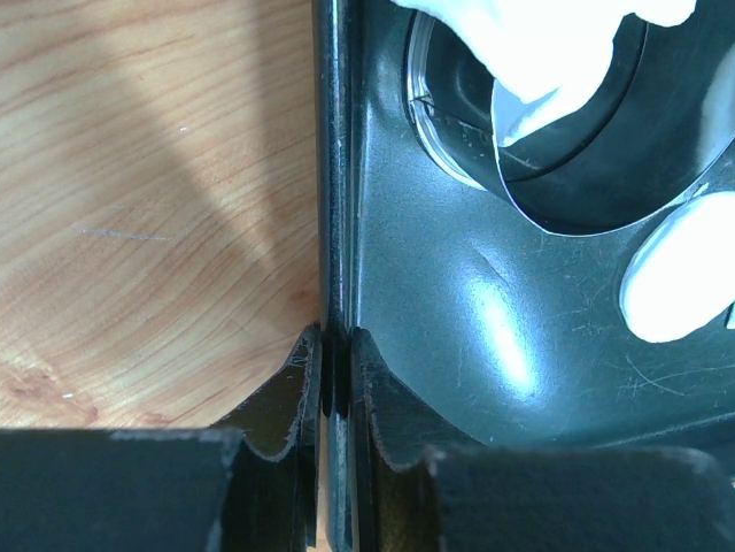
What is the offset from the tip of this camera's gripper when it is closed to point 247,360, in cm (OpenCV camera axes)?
(-2.8, 0.7, 0.1)

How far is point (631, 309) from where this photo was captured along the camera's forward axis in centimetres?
18.6

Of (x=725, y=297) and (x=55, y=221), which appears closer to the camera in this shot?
(x=55, y=221)

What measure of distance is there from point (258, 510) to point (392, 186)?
0.109 metres

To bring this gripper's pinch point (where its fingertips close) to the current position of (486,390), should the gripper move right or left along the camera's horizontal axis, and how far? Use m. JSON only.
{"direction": "right", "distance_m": 0.054}

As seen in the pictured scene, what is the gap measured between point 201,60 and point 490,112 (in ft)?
0.219

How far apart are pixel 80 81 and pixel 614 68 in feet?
0.425

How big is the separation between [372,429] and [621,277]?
135 mm

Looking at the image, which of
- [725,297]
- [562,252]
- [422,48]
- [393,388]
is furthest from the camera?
[725,297]

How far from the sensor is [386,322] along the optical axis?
15.9cm

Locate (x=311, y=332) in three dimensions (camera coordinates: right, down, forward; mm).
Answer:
(-16, 16, 136)

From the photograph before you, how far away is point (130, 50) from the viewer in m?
0.101

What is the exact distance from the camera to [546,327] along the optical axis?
18.0 cm

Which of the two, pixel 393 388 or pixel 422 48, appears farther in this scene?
pixel 422 48

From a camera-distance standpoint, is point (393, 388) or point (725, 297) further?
point (725, 297)

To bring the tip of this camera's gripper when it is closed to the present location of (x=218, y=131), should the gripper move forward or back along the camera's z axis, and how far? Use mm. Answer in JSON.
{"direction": "back", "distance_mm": 35}

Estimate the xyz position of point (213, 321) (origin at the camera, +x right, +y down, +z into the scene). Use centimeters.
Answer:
(-4.4, 1.3, 13.9)

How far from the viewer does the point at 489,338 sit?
17.5cm

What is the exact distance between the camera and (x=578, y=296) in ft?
0.578

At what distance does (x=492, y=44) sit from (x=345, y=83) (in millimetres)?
34

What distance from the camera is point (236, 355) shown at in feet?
0.485

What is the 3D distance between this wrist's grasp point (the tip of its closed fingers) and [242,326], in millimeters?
28

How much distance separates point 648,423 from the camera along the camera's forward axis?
0.229m

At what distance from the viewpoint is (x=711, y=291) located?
19.2 cm

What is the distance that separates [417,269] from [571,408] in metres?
0.106

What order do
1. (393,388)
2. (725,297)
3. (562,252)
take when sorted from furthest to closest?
(725,297) → (562,252) → (393,388)

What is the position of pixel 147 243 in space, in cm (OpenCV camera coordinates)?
(-5.6, -0.8, 12.2)
